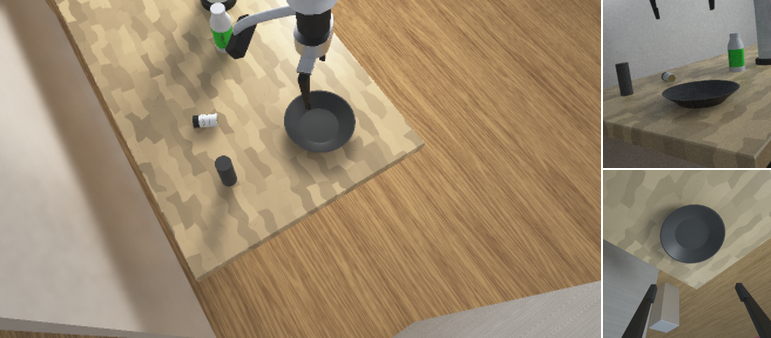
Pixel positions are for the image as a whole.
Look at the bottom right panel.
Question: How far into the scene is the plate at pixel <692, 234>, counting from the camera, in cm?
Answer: Roughly 27.2 cm.

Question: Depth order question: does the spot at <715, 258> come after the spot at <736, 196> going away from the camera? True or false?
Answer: True

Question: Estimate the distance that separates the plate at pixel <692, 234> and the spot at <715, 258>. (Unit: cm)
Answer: Close to 11.0 cm.

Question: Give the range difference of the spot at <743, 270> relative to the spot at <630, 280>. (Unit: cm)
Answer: About 109.4 cm further away.

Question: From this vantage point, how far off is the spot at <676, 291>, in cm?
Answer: I'd say 183.2 cm.

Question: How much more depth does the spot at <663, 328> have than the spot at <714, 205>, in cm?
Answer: The spot at <663, 328> is farther by 122.0 cm.

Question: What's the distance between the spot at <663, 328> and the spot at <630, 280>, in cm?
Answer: About 114.8 cm, straight-line.

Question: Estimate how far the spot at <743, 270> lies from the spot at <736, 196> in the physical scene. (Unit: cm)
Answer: 174.4 cm or so.

